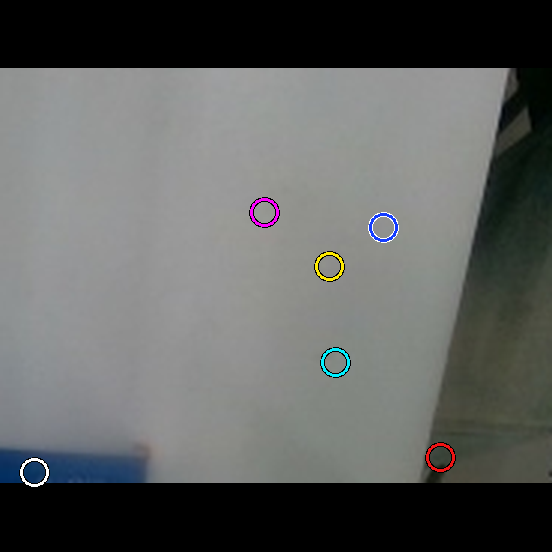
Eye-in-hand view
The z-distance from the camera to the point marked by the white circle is 29 cm.
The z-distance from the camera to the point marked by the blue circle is 30 cm.
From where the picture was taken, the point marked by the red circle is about 50 cm away.
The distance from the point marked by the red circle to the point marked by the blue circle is 27 cm.
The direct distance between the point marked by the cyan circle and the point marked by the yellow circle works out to 5 cm.
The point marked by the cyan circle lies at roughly 31 cm from the camera.
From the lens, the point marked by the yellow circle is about 30 cm away.
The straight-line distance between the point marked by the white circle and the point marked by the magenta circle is 16 cm.
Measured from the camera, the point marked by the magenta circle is 29 cm away.
